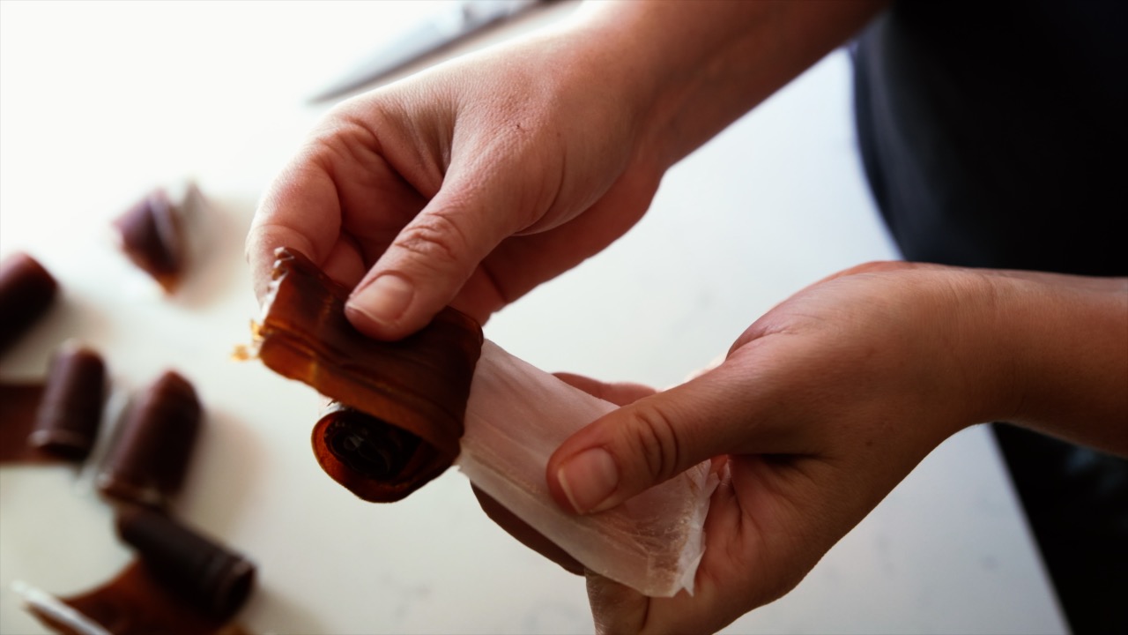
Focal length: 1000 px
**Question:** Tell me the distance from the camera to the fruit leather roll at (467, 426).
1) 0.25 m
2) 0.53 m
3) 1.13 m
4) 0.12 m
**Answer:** 1) 0.25 m

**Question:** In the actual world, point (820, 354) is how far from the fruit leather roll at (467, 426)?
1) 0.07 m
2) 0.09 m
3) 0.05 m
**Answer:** 2) 0.09 m

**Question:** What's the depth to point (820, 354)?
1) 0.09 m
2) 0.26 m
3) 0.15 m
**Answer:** 2) 0.26 m

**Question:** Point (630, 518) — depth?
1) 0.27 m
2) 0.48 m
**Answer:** 1) 0.27 m

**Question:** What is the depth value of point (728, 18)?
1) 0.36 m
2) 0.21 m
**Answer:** 1) 0.36 m

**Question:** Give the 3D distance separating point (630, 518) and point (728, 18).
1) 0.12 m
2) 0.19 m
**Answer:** 2) 0.19 m

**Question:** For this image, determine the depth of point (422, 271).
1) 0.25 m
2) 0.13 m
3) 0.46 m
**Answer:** 1) 0.25 m

